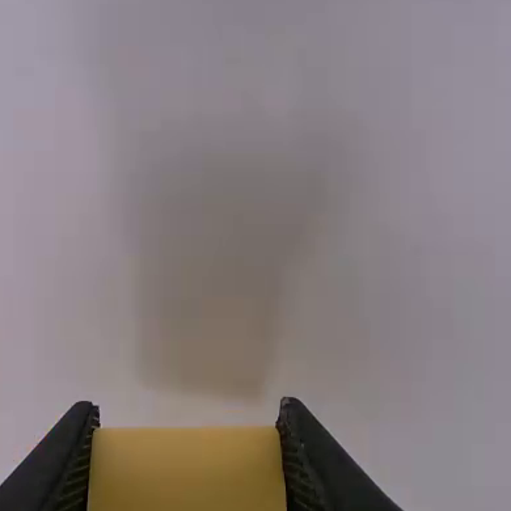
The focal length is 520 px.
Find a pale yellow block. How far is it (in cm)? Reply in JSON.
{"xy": [202, 489], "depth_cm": 8.2}
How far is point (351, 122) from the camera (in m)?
0.101
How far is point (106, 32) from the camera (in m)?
0.100
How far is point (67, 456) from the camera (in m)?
0.072
